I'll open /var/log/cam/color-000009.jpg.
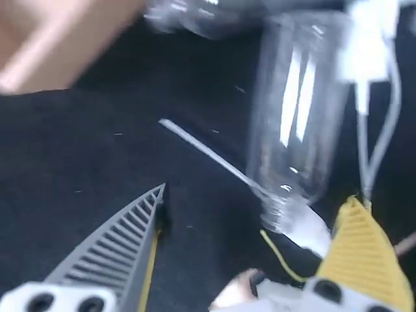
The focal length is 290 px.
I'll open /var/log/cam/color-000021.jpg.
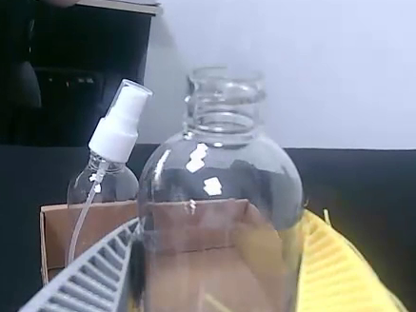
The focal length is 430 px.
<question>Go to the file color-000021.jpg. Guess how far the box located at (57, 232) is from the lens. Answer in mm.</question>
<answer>About 285 millimeters</answer>
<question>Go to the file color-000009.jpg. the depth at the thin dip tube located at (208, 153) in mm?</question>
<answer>About 193 millimeters</answer>
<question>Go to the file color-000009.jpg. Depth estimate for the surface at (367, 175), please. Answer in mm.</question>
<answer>About 185 millimeters</answer>
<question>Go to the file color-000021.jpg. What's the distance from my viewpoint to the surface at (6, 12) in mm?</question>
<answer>About 557 millimeters</answer>
